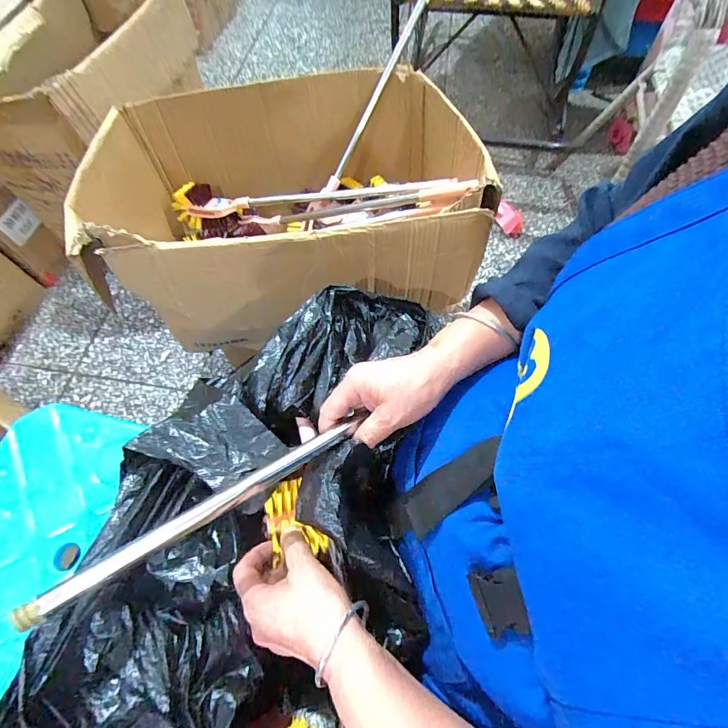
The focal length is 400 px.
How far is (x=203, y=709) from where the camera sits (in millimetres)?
290

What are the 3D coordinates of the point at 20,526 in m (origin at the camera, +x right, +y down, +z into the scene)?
(-0.339, 0.161, 0.393)

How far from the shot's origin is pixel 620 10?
112.0cm

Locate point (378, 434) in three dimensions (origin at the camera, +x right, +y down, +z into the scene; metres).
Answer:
(0.012, 0.058, 0.329)

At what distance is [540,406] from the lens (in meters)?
0.19

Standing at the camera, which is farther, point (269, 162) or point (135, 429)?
point (269, 162)

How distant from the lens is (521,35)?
1600 mm

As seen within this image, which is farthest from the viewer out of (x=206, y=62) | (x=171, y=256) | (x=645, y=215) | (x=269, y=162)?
(x=206, y=62)

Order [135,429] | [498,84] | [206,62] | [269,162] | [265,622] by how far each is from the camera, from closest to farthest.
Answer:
[265,622] < [135,429] < [269,162] < [206,62] < [498,84]

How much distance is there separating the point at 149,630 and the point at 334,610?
18.2 centimetres

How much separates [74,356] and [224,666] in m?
0.89

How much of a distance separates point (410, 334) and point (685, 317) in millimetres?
314

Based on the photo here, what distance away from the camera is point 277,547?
14.11 inches

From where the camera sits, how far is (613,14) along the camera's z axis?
1117 mm

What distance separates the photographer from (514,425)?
0.667 ft

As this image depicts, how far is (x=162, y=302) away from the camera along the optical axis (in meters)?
0.55

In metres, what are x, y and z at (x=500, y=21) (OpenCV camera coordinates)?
(0.551, -1.382, 1.607)

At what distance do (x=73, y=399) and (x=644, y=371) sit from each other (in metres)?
1.07

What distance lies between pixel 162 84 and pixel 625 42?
1.31 metres

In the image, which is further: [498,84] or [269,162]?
[498,84]

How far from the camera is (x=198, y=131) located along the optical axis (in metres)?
0.72

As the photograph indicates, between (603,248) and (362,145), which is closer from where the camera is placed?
(603,248)

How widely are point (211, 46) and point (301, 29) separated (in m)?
0.38
